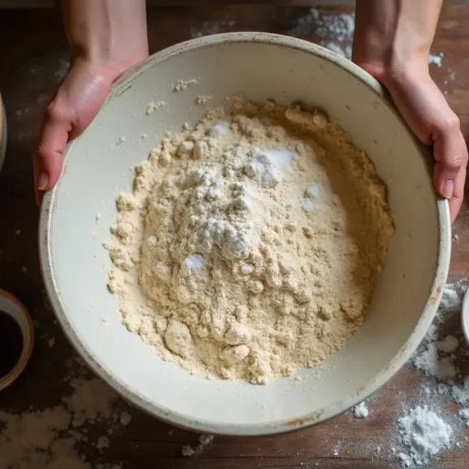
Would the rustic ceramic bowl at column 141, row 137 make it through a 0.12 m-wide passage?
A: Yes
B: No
B
